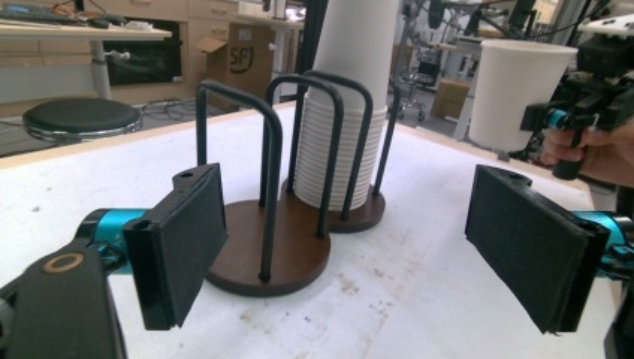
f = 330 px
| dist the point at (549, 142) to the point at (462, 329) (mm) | 264 |
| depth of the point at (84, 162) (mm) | 347 |
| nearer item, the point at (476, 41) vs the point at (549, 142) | point at (549, 142) |
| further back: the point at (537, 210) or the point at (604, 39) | point at (604, 39) |
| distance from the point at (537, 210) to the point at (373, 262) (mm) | 201 |
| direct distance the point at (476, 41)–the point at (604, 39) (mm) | 1508 |
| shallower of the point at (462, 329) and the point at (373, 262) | point at (462, 329) |
